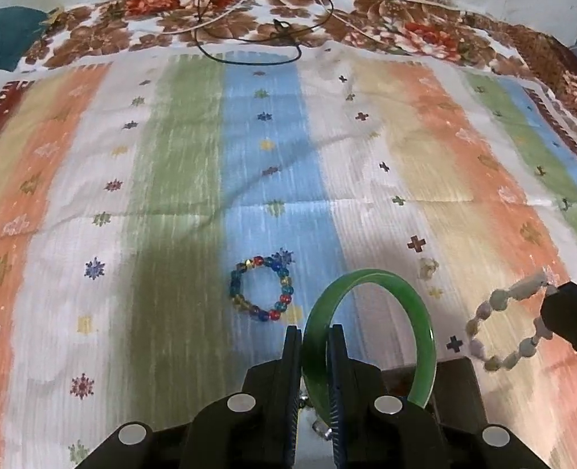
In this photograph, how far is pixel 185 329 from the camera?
27.8cm

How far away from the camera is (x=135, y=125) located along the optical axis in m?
0.437

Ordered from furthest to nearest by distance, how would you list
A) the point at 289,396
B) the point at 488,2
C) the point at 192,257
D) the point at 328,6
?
1. the point at 488,2
2. the point at 328,6
3. the point at 192,257
4. the point at 289,396

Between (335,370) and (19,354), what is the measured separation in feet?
1.004

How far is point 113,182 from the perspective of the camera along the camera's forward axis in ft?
1.218

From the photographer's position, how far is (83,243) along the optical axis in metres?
0.315

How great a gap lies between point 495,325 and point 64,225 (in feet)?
1.524

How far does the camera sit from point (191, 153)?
0.409 meters

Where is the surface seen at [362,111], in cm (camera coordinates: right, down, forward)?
(10.8, -18.5, 49.4)

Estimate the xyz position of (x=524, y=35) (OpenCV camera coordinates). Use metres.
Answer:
(0.719, -0.639, 0.777)

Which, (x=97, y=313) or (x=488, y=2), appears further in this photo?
(x=488, y=2)

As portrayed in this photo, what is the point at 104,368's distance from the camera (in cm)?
24.4

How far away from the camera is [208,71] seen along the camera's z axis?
1.755 ft

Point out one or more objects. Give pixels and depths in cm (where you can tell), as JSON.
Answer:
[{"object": "small pale trinket", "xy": [428, 267], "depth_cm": 33.5}, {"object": "multicoloured bead bracelet", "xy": [262, 290]}, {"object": "green bangle", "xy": [399, 284]}]

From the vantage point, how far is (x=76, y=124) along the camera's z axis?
1.422ft

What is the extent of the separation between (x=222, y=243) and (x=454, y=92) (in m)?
0.547

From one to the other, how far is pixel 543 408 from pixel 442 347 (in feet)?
0.435
